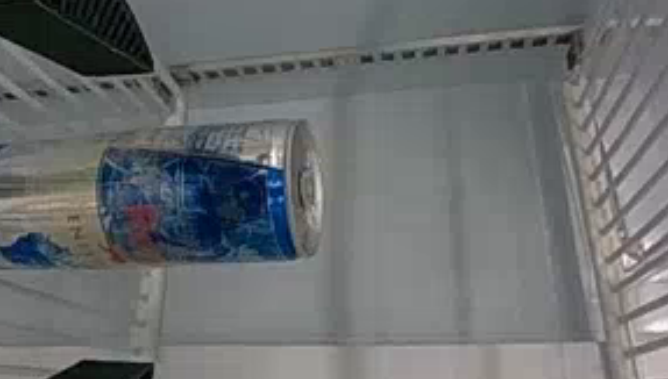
Prompt: Is the distance from the camera to the spot at column 1, row 24 smaller than the distance from the camera to the spot at column 350, row 363?
A) Yes
B) No
Response: A

Prompt: From this vantage point, how far off is the spot at column 378, row 233?
A) 0.034 meters
B) 0.340 meters
C) 0.158 meters
D) 0.074 meters
Response: B

Prompt: I want to know how far the spot at column 371, row 140 is from the camera.
A) 0.250 meters
B) 0.540 meters
C) 0.367 meters
Response: C

Prompt: If I'm looking through this camera, how far away is the spot at column 108, row 15?
A) 0.088 meters
B) 0.149 meters
C) 0.030 meters
D) 0.051 meters
Response: B

Prompt: What depth would a depth sensor at the camera report for the spot at column 506, row 168?
A) 0.343 meters
B) 0.162 meters
C) 0.077 meters
D) 0.724 meters
Response: A

Prompt: What's the depth to the spot at column 64, row 115?
A) 0.269 meters
B) 0.420 meters
Response: A

